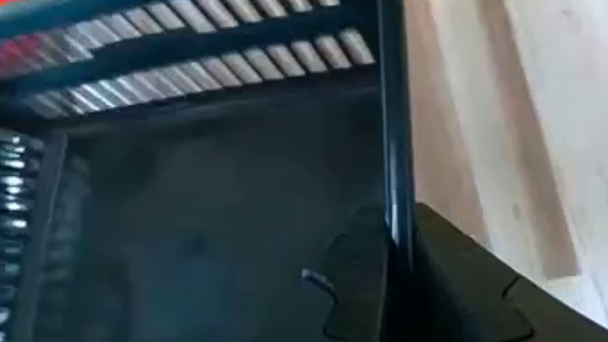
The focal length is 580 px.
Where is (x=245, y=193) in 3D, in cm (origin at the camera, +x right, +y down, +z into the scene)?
(-1.7, 0.6, 17.2)

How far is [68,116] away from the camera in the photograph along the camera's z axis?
19.8cm

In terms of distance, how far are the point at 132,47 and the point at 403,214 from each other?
0.341 feet

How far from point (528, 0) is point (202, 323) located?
26.2 cm

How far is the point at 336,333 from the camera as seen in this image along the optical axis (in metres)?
0.06

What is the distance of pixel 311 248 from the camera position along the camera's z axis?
160 mm

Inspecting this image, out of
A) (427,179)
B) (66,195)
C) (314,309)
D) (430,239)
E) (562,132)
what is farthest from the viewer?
(427,179)

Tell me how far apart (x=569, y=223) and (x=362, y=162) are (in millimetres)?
197

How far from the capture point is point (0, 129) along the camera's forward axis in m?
0.19

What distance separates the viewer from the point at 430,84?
13.80 inches

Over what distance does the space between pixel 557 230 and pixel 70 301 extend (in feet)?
0.81

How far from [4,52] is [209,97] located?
0.06m

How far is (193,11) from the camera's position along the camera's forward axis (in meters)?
0.15

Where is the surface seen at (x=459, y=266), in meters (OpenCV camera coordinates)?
(0.021, 0.013, 0.078)

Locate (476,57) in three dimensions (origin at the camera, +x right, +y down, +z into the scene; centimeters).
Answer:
(10.4, -6.8, 33.5)

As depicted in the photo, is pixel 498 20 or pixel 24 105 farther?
pixel 498 20

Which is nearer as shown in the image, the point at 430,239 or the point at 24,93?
the point at 430,239

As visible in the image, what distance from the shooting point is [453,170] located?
0.34 metres

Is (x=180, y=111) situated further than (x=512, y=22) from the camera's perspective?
No

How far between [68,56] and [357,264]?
126 mm

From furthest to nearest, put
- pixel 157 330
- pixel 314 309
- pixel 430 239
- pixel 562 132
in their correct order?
pixel 562 132 → pixel 157 330 → pixel 430 239 → pixel 314 309

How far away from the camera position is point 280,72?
170 millimetres

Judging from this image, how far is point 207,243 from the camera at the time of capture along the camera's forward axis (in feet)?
0.56
